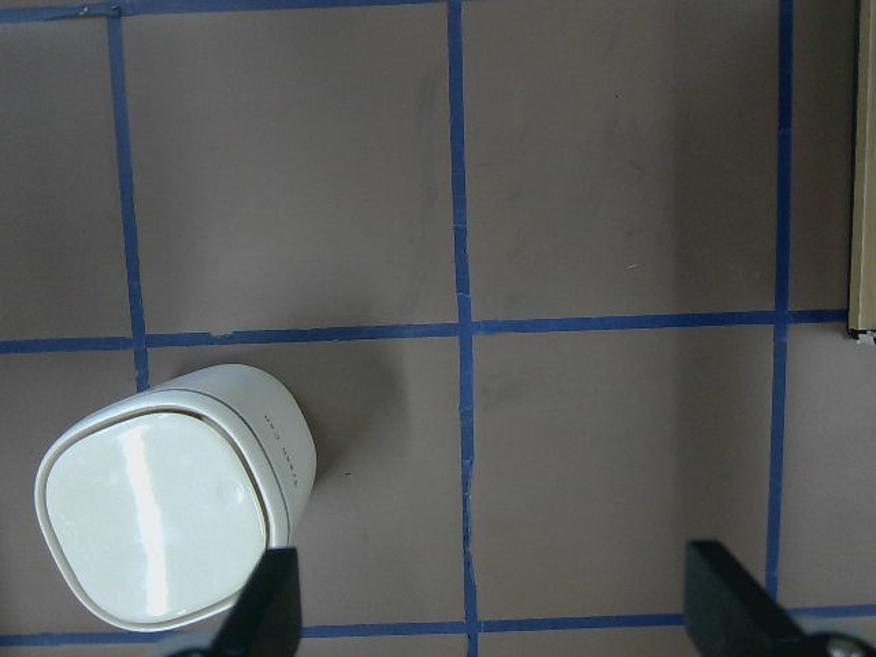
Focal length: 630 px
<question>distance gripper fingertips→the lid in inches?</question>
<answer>10.2 inches</answer>
